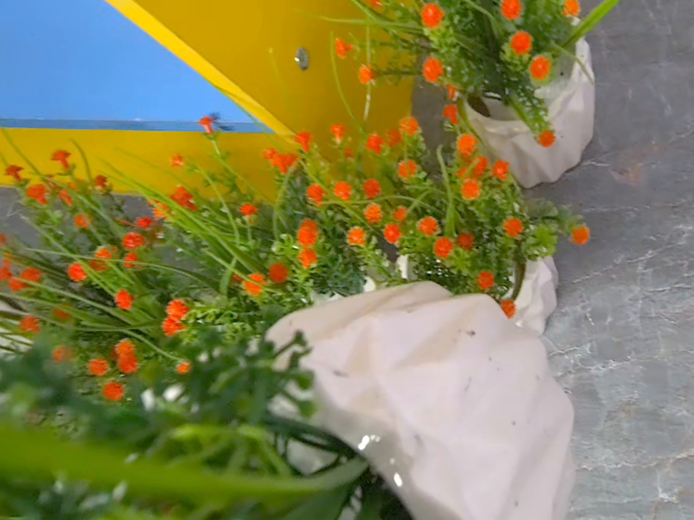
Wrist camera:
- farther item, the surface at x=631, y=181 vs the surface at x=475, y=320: the surface at x=631, y=181
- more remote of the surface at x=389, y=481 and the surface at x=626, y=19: the surface at x=626, y=19
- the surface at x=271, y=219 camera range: 273 millimetres
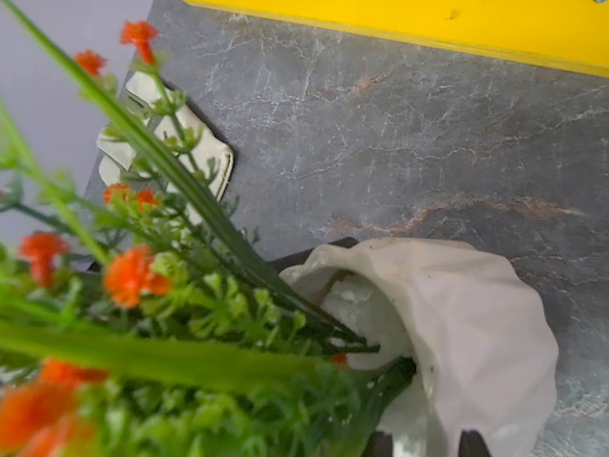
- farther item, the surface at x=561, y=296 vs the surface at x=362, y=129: the surface at x=362, y=129
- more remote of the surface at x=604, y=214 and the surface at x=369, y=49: the surface at x=369, y=49
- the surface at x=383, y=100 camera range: 291 millimetres
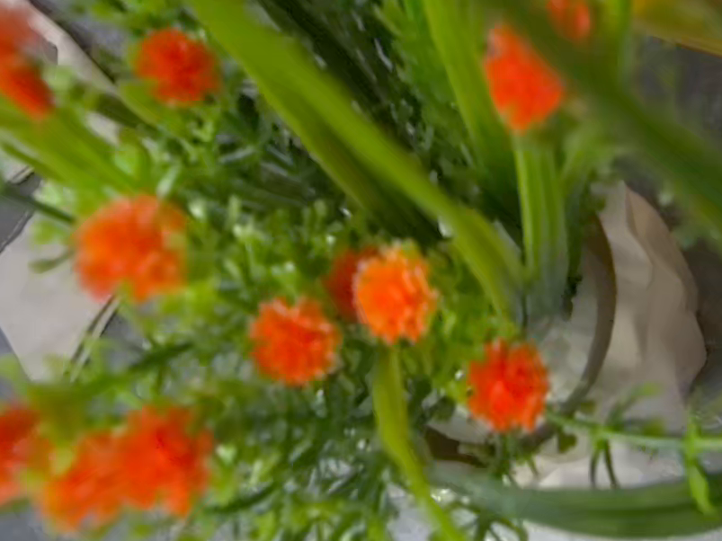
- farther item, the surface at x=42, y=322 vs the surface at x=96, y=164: the surface at x=42, y=322
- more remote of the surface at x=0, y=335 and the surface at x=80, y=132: the surface at x=0, y=335
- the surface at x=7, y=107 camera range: 77 millimetres
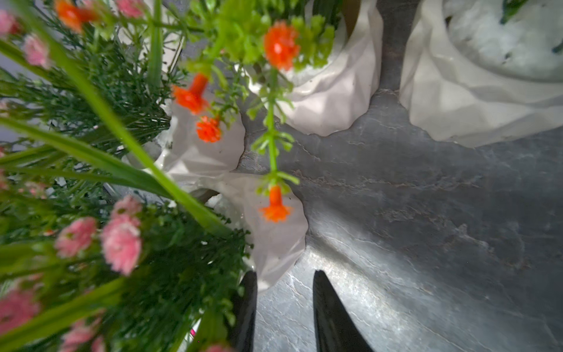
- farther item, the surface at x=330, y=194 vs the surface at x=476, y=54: the surface at x=330, y=194
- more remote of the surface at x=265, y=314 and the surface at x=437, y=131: the surface at x=265, y=314
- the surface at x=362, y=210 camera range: 161 millimetres
